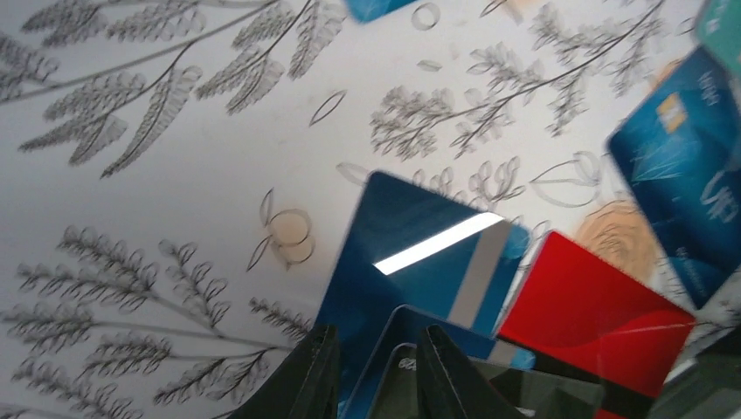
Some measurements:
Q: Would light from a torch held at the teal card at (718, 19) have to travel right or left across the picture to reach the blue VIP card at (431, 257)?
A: left
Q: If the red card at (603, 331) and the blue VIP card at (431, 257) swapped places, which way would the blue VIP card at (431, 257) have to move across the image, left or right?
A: right
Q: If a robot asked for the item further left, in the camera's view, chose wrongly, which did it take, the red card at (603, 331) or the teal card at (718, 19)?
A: the teal card
